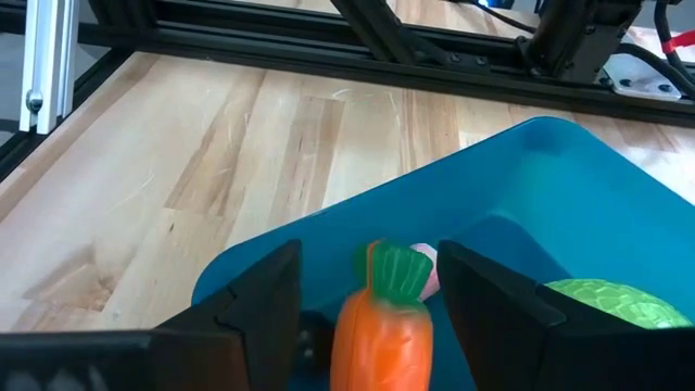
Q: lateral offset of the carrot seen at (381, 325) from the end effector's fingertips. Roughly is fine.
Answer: Right: 2 millimeters.
